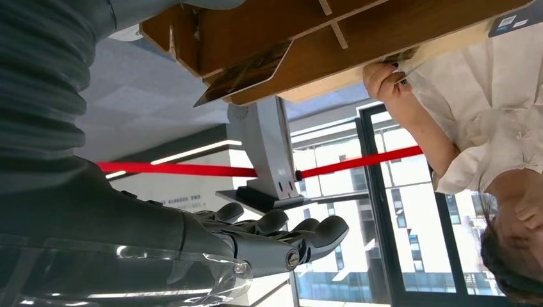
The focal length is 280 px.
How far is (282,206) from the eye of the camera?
3.715ft

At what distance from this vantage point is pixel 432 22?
162 millimetres

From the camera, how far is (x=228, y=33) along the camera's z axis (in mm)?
193

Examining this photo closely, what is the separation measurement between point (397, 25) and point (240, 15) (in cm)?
10.3

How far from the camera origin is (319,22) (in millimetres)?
163

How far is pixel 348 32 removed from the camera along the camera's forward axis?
186 millimetres

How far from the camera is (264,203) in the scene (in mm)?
1104

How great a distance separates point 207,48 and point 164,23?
1.26 inches

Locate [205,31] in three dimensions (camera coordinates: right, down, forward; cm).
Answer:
(-4.8, -9.3, 20.3)

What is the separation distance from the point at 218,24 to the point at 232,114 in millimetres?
1129

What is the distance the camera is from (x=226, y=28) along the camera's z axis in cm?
19.4

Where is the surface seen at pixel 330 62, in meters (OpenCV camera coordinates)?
(0.041, -0.066, 0.191)

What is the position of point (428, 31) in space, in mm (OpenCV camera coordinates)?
(94, -75, 163)

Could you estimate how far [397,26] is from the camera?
172 mm

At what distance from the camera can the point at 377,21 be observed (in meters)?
0.178

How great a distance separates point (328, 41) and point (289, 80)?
3.8 centimetres
